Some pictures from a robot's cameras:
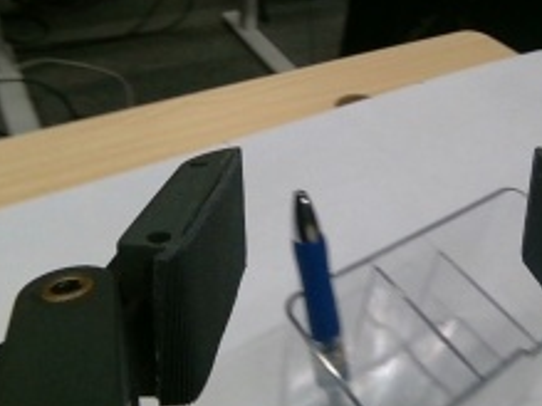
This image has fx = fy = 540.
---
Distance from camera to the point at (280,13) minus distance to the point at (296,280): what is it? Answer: 175.9 centimetres
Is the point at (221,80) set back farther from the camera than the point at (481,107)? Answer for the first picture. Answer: Yes
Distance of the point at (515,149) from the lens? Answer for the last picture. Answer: 42.6 centimetres
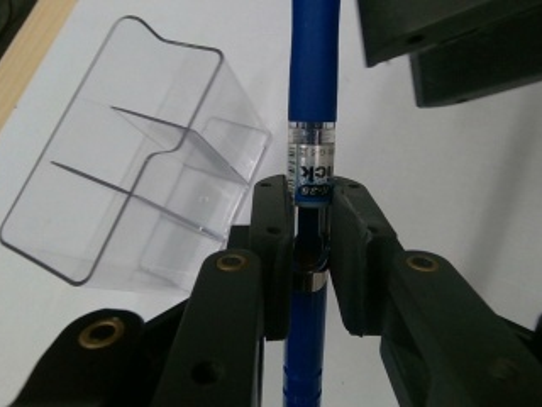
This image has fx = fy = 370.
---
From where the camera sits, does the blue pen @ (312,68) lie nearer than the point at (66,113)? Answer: Yes
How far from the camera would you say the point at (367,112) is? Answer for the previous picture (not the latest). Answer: 45.4 centimetres
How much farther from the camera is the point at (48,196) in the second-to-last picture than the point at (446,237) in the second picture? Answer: 15.7 centimetres
